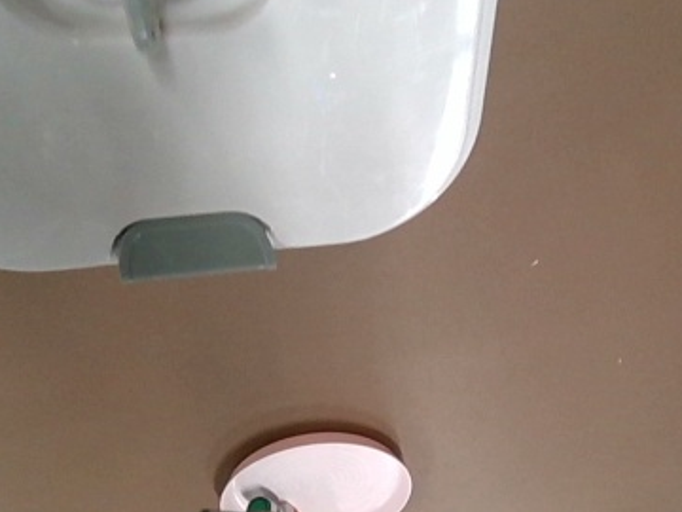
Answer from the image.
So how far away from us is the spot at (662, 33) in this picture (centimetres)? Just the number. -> 43.6
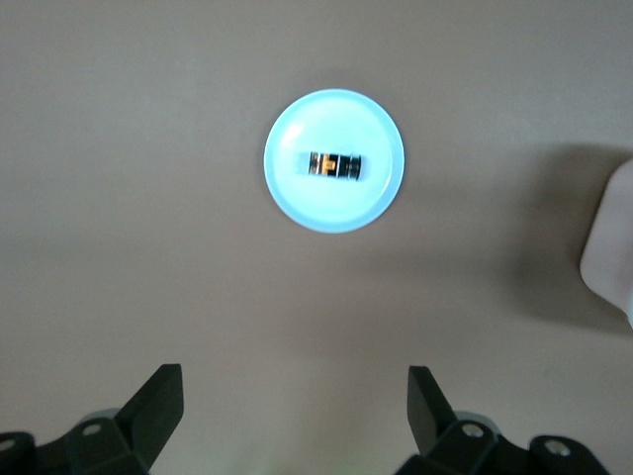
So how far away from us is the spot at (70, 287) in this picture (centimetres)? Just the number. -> 58.0
